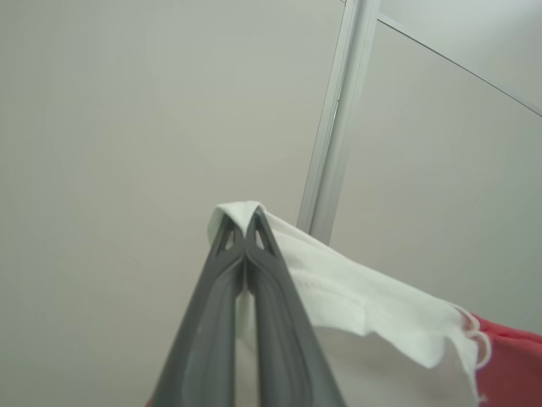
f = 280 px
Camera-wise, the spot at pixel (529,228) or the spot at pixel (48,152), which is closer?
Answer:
The spot at pixel (48,152)
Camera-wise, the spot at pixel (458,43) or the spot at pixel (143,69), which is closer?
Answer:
The spot at pixel (143,69)
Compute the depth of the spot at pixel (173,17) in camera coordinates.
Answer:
40.4 centimetres
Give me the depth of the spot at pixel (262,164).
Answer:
46.7 centimetres
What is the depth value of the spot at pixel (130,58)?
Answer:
38.5 centimetres
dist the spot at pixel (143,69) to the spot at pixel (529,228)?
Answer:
90.5 centimetres
